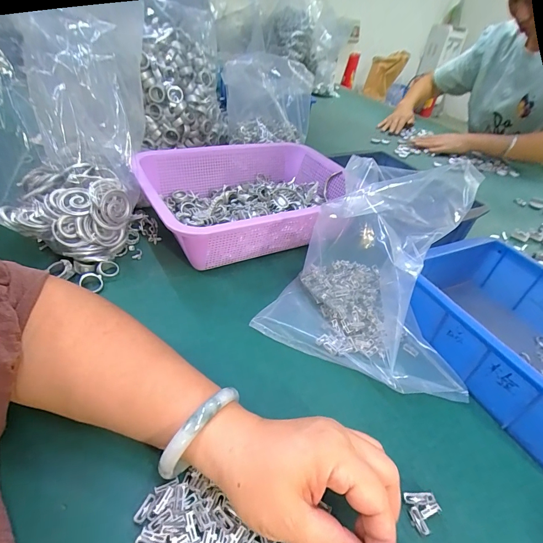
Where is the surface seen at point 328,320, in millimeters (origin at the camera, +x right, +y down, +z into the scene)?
(64, 55, 373)

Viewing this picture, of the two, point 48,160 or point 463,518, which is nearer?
point 463,518

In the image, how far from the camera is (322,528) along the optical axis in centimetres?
17.7

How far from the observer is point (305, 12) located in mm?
1301

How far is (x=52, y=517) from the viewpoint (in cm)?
21.0

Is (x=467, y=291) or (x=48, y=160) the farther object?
(x=467, y=291)

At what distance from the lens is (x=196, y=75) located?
0.56m

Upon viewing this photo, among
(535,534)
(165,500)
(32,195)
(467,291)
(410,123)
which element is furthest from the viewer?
(410,123)

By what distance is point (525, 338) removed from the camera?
0.39 metres

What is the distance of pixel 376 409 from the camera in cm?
29.9

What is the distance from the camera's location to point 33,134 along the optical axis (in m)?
0.32

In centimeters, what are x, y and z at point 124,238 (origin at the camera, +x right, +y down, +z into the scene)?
(-17.6, -4.0, 40.0)

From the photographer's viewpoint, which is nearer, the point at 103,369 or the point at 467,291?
the point at 103,369

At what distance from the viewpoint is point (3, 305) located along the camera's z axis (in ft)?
0.70

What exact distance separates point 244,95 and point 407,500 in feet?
1.95

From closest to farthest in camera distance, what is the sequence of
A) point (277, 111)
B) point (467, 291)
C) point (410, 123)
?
point (467, 291) < point (277, 111) < point (410, 123)

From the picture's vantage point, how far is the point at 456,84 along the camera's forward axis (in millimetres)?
1078

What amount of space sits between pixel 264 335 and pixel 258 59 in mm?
467

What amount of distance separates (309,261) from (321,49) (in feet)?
4.50

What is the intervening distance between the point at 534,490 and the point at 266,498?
23.4cm

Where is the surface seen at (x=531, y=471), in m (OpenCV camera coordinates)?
(0.214, 0.165, 0.275)

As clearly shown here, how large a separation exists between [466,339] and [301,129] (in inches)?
19.08

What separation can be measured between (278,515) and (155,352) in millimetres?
129
